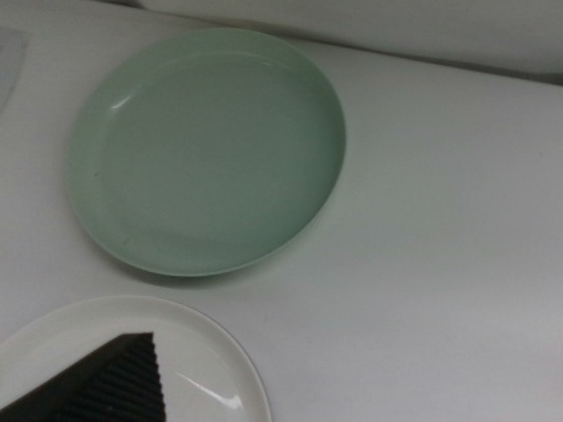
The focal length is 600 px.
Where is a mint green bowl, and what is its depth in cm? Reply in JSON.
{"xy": [206, 150], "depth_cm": 44.2}
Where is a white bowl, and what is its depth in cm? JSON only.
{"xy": [202, 369], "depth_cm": 37.4}
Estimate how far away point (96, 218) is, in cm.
41.2
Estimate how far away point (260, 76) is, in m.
0.466
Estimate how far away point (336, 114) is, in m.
0.437
